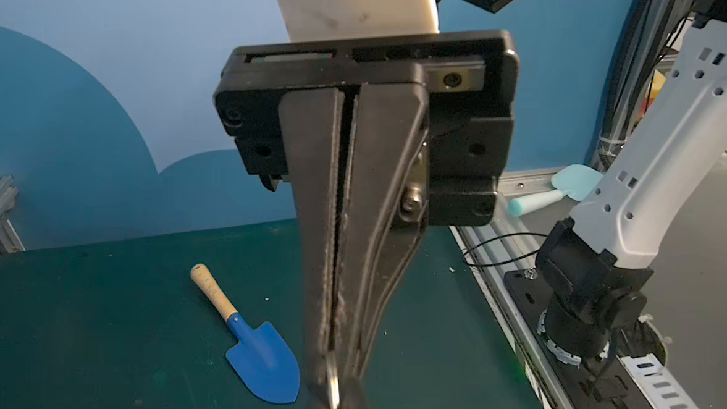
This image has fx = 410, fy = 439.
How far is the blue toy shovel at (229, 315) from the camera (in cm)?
49.3
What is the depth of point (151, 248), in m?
0.614
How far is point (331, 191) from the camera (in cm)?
11.6
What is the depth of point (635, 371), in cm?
44.8
